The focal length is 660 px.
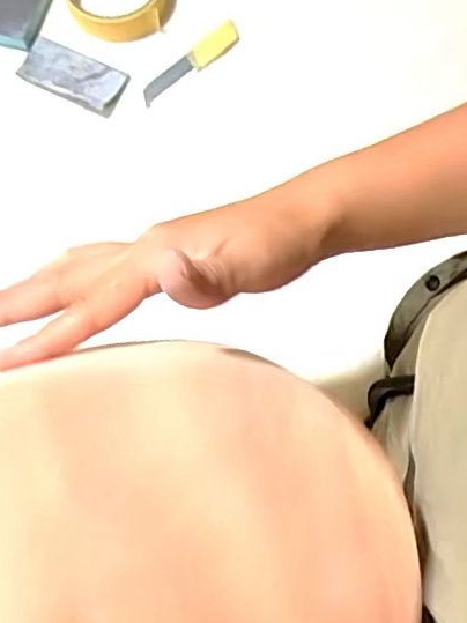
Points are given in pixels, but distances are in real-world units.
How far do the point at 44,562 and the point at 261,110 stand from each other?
0.444m

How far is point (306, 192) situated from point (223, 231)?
0.161 ft

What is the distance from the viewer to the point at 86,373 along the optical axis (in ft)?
0.738

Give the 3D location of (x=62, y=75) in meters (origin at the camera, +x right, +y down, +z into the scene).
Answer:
(-0.137, -0.190, 0.554)

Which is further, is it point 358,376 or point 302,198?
point 358,376

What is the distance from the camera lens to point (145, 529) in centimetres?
22.3

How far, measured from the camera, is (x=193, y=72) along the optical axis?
558 mm

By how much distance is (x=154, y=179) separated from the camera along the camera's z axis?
0.578 metres

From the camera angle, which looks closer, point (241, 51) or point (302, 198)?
point (302, 198)

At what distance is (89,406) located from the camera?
0.222 meters

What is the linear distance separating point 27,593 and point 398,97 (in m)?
0.491

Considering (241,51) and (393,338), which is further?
(241,51)

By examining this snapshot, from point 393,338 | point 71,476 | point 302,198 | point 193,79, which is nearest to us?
point 71,476

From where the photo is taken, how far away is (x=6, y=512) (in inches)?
8.63

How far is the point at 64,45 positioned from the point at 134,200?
13.5 cm

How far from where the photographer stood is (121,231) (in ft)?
1.952

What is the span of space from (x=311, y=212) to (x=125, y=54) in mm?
351

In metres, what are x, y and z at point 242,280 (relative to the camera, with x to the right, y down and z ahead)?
(0.003, -0.012, 0.249)

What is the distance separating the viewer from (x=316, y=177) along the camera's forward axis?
0.301 m

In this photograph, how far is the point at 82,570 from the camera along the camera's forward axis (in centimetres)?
22.2

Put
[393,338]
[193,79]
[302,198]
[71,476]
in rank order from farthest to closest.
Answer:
[193,79], [393,338], [302,198], [71,476]

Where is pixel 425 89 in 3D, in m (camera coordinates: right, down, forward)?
(0.164, -0.188, 0.565)

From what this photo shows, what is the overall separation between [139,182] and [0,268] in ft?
0.508
